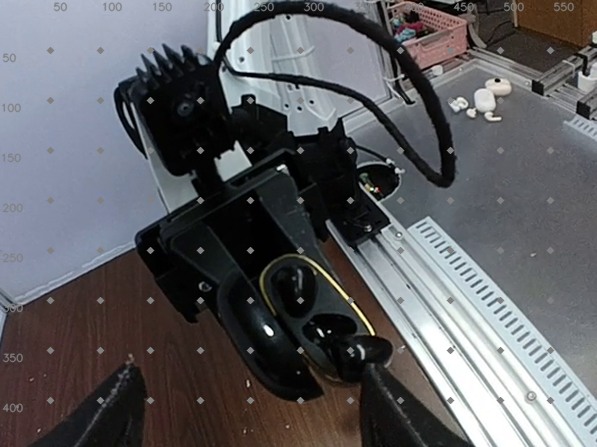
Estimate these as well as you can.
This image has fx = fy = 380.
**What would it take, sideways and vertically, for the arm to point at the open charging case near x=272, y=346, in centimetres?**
right: 0.6, up: 0.1

